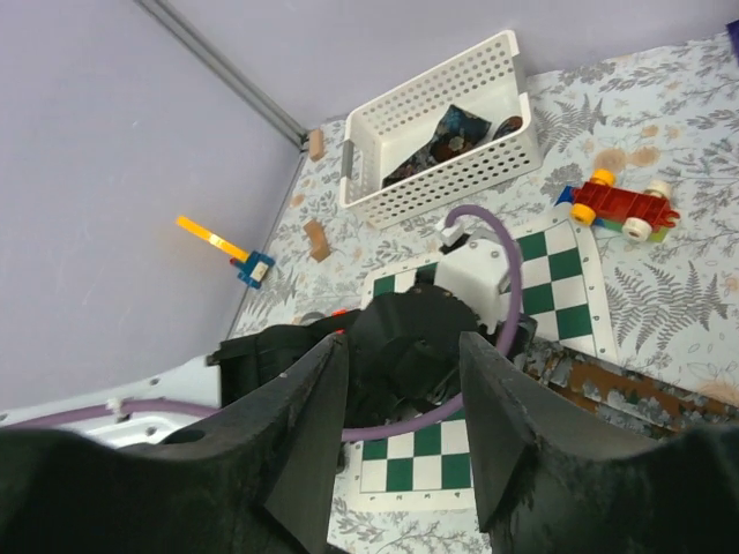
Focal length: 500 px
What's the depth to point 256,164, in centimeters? 104.3 cm
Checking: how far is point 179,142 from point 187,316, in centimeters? 31.3 cm
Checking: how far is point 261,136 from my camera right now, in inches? 41.4 in
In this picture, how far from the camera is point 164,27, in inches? 34.9 in
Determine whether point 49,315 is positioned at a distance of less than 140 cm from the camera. yes
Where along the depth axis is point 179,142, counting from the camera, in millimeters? 916 mm
